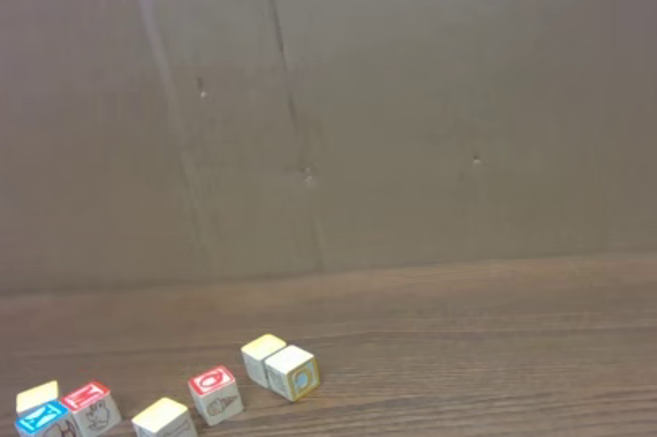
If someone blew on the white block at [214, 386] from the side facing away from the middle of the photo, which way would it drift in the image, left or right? Right.
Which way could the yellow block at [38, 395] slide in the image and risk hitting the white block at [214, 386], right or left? Right.
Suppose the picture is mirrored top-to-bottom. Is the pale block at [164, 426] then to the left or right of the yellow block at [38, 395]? Right.
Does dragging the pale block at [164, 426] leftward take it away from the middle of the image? Yes.
